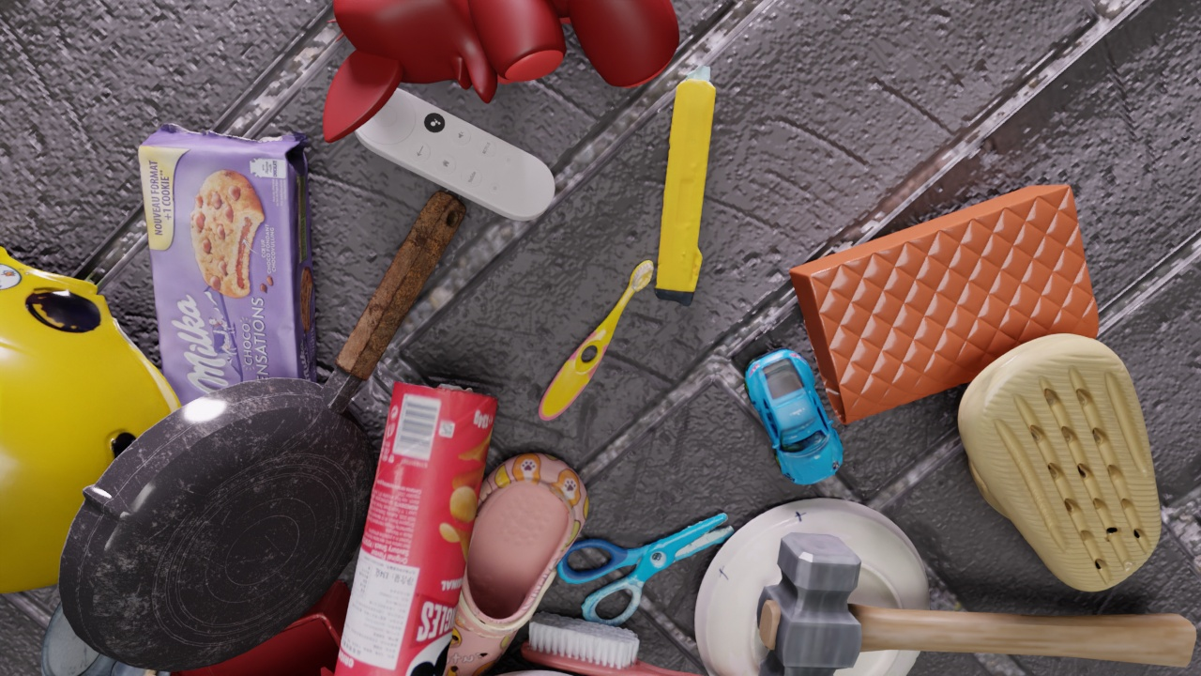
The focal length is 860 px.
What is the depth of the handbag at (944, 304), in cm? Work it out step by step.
Edge pixels: (811, 347), (1083, 253)
True span parallel to the image plane ≈ 19.0 cm
Apparent span = √((1083 - 811)² + (347 - 253)²) = 288 px
Depth = focal length · true span / apparent span = 860 · 19.0 / 288 = 56.7 cm
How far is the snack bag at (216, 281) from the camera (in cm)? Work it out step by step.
Edge pixels: (166, 124), (197, 399)
True span parallel to the image plane ≈ 17.8 cm
Apparent span = √((197 - 166)² + (399 - 124)²) = 277 px
Depth = focal length · true span / apparent span = 860 · 17.8 / 277 = 55.3 cm
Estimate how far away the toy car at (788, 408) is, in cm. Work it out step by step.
Edge pixels: (767, 354), (822, 480)
True span parallel to the image plane ≈ 9.7 cm
Apparent span = √((822 - 767)² + (480 - 354)²) = 137 px
Depth = focal length · true span / apparent span = 860 · 9.7 / 137 = 60.9 cm
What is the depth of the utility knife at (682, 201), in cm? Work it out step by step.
Edge pixels: (699, 66), (678, 302)
True span parallel to the image plane ≈ 15.6 cm
Apparent span = √((699 - 678)² + (302 - 66)²) = 237 px
Depth = focal length · true span / apparent span = 860 · 15.6 / 237 = 56.6 cm
